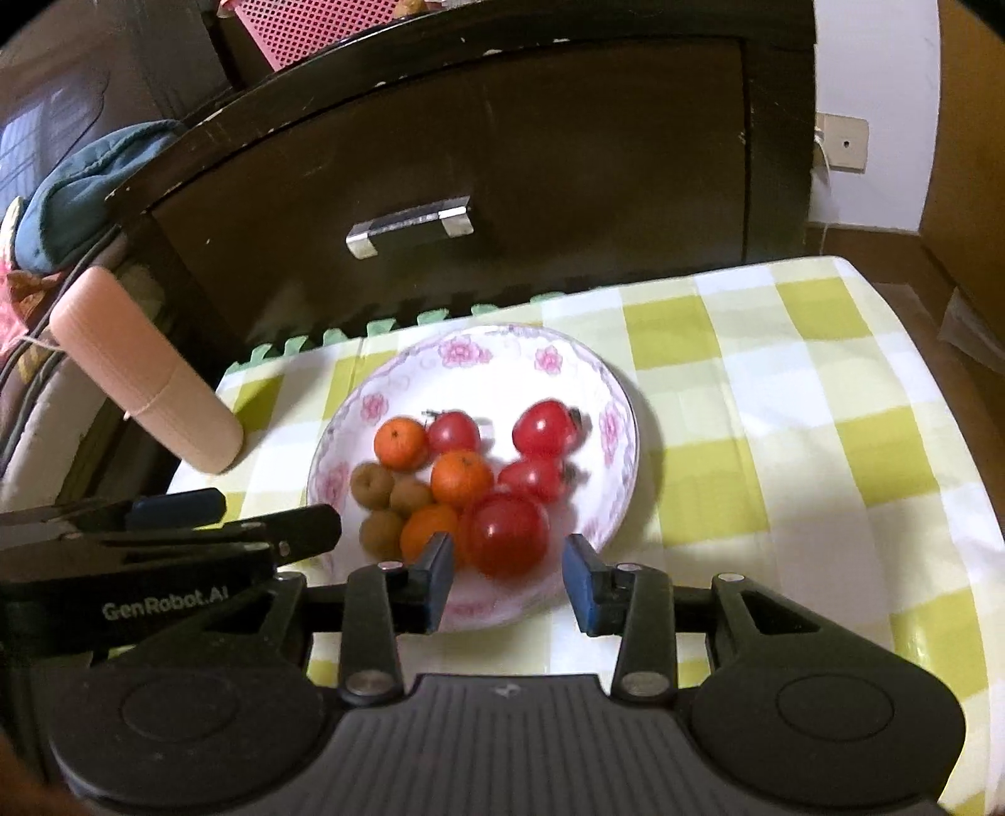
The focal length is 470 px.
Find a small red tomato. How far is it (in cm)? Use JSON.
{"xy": [549, 429], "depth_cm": 23.4}
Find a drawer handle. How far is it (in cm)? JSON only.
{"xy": [441, 219], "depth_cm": 27.3}
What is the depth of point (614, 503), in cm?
20.1
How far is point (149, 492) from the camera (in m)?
0.338
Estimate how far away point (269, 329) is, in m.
0.388
